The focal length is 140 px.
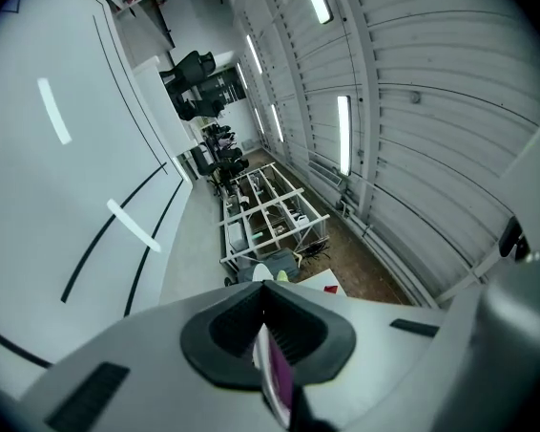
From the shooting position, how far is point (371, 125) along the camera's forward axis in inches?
53.46

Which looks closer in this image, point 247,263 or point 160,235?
point 160,235

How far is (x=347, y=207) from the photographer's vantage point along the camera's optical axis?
95.06 inches

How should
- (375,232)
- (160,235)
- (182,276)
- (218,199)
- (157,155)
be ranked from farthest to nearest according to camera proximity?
(218,199) > (375,232) > (182,276) > (157,155) > (160,235)

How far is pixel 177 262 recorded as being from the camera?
1155 mm

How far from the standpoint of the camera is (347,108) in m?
1.353

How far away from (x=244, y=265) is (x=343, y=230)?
6.022ft

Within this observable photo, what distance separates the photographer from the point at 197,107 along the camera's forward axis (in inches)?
71.51

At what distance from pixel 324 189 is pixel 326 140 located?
0.996m

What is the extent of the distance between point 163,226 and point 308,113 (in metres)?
3.376

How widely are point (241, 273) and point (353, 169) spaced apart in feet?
7.856

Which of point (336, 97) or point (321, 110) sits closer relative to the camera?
point (336, 97)

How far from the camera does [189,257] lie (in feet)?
4.482

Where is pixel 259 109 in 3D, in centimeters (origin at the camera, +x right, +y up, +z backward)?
(-26.4, 292.5, -341.8)

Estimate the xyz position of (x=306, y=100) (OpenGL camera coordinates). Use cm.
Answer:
(78.3, 233.1, -244.6)

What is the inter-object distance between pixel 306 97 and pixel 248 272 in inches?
132.34

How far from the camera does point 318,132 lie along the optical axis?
2721 mm

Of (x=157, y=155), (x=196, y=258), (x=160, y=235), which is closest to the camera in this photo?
(x=160, y=235)

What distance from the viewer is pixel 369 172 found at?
1.769 metres

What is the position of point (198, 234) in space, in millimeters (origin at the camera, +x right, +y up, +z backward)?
(-926, -249, -1757)

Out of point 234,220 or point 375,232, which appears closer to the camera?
point 375,232

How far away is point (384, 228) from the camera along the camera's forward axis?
2.032 meters

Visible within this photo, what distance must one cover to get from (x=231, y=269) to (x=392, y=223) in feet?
8.574
